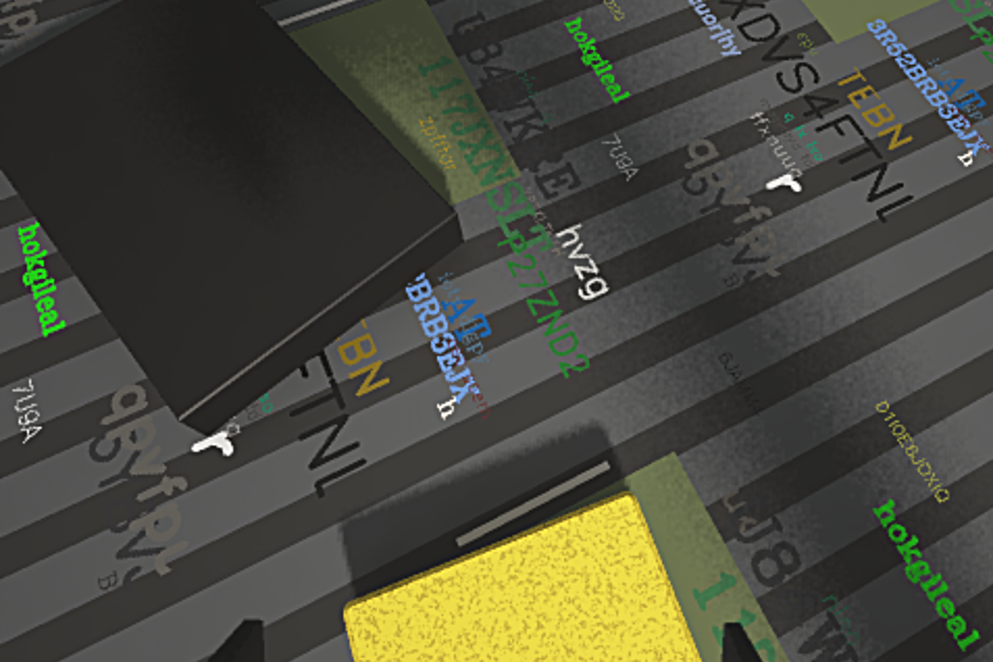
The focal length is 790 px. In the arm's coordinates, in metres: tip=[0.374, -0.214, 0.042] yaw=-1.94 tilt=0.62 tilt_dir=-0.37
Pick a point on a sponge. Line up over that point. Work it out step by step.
Sponge: at (519, 658)
Where the gripper would land if it went straight down: (521, 635)
Error right in the image ≈ -0.001 m
Error up in the image ≈ -0.007 m
Image right, in the arm's axes = (cos(yaw), sin(yaw)) = (cos(-1.94), sin(-1.94)) = (-0.361, -0.933)
Image up, in the arm's axes = (-sin(yaw), cos(yaw)) = (0.933, -0.361)
Move = error right × image right + error up × image up = -0.001 × (-0.361, -0.933) + (-0.007) × (0.933, -0.361) = (-0.006, 0.003) m
Goal = tip + move = (0.374, -0.214) + (-0.006, 0.003) = (0.368, -0.211) m
Distance to move = √((-0.006)² + 0.003²) = 0.007 m
Lined up before moving (within 0.02 m)? 0.007 < 0.02, so yes
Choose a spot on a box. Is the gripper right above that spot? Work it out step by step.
Box: at (213, 188)
Where the gripper would land if it went straight down: (521, 635)
Error right in the image ≈ -0.129 m
Error up in the image ≈ 0.161 m
Image right, in the arm's axes = (cos(yaw), sin(yaw)) = (cos(-1.94), sin(-1.94)) = (-0.361, -0.933)
Image up, in the arm's axes = (-sin(yaw), cos(yaw)) = (0.933, -0.361)
Move = error right × image right + error up × image up = -0.129 × (-0.361, -0.933) + 0.161 × (0.933, -0.361) = (0.197, 0.062) m
Goal = tip + move = (0.374, -0.214) + (0.197, 0.062) = (0.571, -0.152) m
Distance to move = √(0.197² + 0.062²) = 0.207 m
Lined up (within 0.02 m)? 0.207 ≥ 0.02, so no
